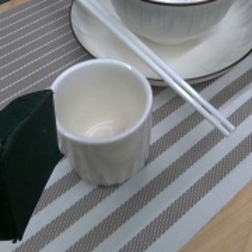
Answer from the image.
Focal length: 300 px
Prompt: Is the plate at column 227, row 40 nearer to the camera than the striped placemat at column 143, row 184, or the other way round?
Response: striped placemat

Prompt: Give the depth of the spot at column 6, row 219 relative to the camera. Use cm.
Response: 7.7

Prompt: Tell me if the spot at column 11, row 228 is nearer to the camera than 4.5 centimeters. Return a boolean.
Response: false

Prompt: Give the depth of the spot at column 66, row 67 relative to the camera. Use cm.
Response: 29.2

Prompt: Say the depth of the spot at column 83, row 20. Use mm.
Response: 293

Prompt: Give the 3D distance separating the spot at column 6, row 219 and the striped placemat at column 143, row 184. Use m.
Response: 0.156

